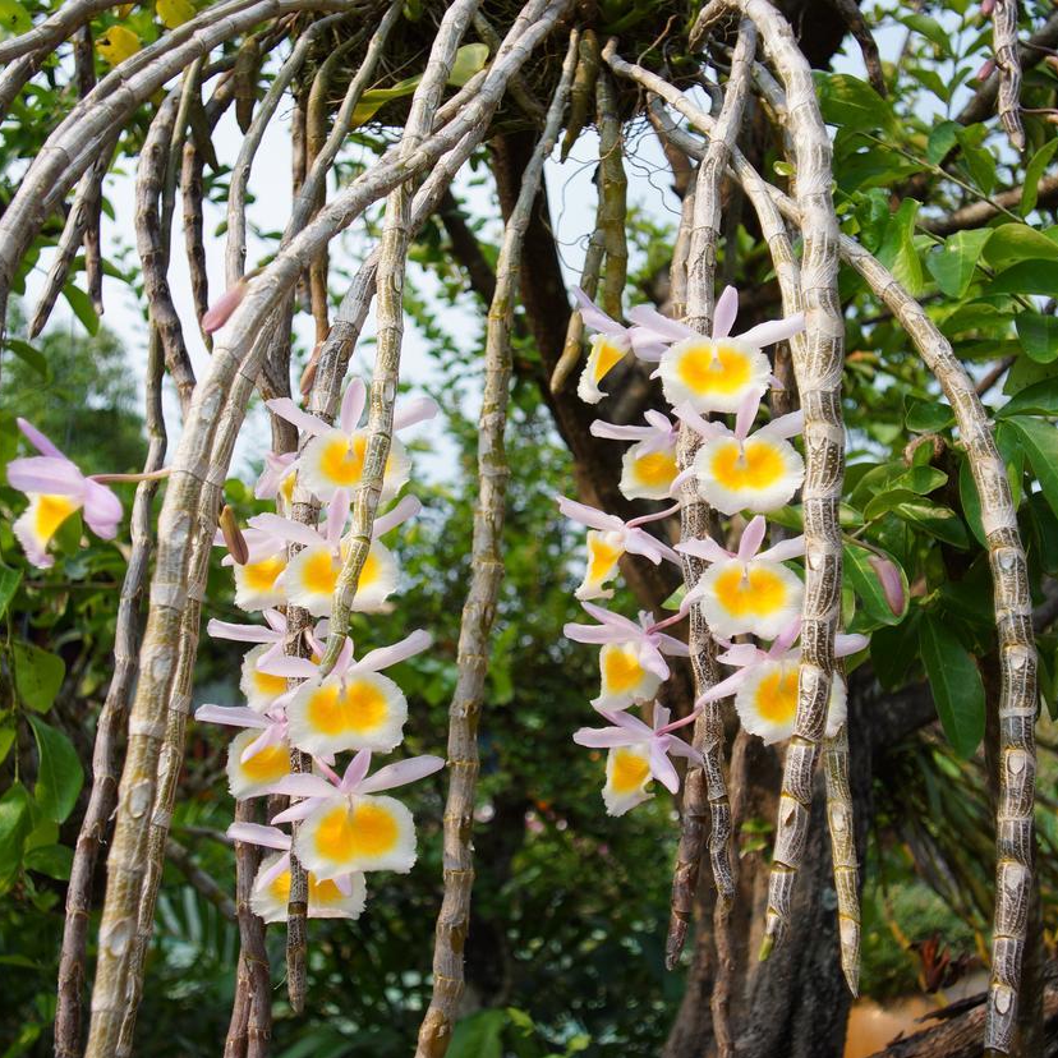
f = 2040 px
A gripper closing on the orchid flower cluster seen at 320,685 needs an opening of about 3.3 inches.
Seen from the camera, the hanging orchid stem seen at 482,611 lies at a depth of 28.7 inches.
Physically, the orchid flower cluster seen at 320,685 is about 7.3 inches in length.
